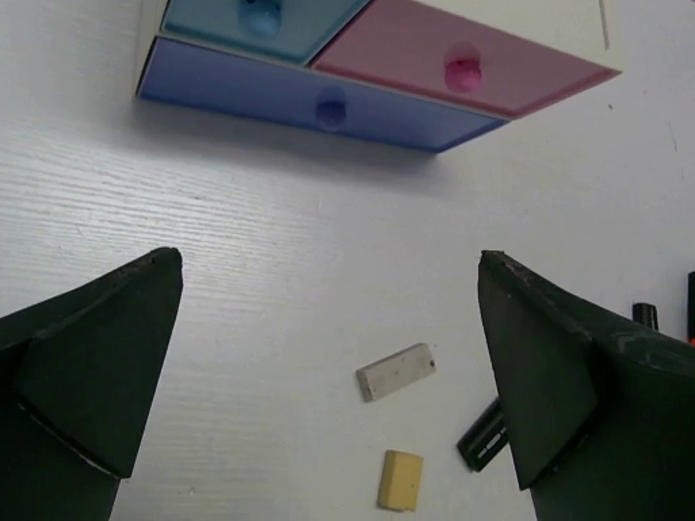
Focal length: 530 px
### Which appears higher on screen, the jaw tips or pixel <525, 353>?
The jaw tips.

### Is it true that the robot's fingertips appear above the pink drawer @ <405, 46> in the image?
No.

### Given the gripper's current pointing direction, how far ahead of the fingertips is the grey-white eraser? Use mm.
Approx. 51 mm.

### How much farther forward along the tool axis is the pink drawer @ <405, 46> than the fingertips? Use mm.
Approx. 144 mm.

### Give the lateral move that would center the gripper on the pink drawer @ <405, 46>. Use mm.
Right: 34 mm.

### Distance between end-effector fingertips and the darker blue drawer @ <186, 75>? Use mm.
Approx. 182 mm.

